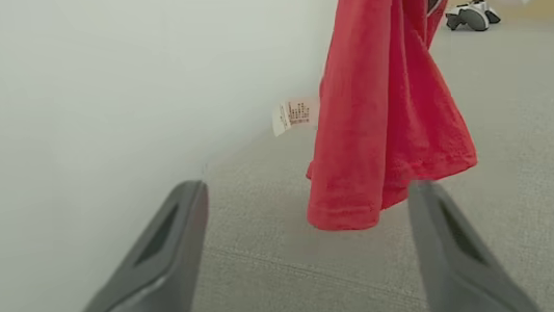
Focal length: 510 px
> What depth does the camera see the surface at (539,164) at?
Roughly 21.0 inches.
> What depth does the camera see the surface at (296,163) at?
Roughly 23.9 inches.
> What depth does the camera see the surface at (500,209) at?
Roughly 18.5 inches.
